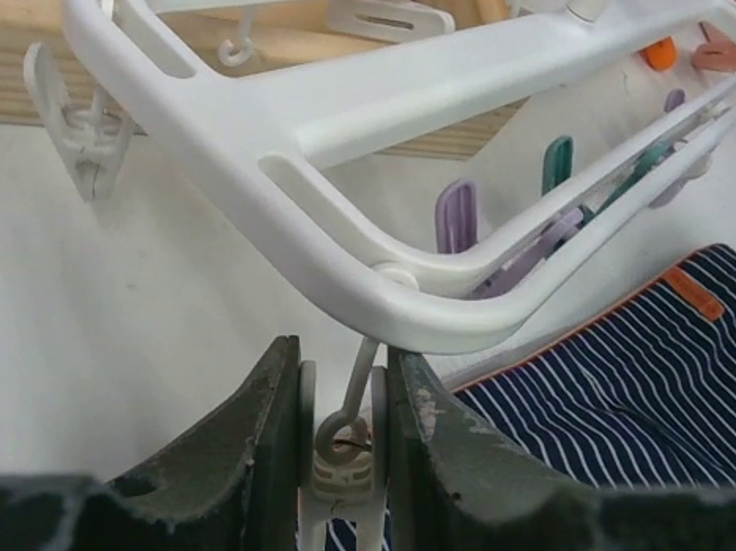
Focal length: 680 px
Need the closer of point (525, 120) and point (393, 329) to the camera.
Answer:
Point (393, 329).
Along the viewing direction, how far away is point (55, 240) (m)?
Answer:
0.237 metres.
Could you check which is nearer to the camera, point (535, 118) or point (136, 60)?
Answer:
Point (136, 60).
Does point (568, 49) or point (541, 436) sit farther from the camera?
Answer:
Point (541, 436).
